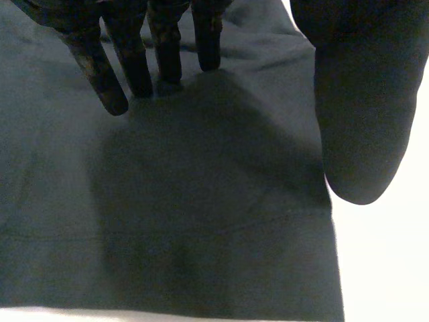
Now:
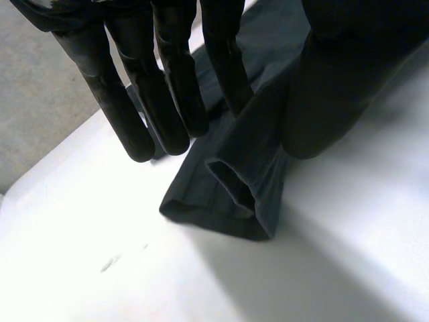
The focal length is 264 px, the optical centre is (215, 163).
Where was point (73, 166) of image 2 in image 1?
out of view
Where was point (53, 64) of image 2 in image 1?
out of view
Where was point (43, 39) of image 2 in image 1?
out of view
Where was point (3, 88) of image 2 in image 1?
out of view
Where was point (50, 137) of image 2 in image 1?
out of view
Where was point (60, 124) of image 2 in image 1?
out of view
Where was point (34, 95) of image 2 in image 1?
out of view
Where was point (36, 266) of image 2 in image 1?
out of view
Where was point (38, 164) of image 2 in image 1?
out of view
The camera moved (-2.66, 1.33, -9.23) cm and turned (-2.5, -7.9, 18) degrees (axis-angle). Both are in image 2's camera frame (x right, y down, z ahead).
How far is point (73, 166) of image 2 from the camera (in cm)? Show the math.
Same point in image 1: out of view, so can't triangulate
Estimated depth ≈ 59.8 cm
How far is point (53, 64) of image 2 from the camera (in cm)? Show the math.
Same point in image 1: out of view, so can't triangulate
Estimated depth ≈ 66.7 cm
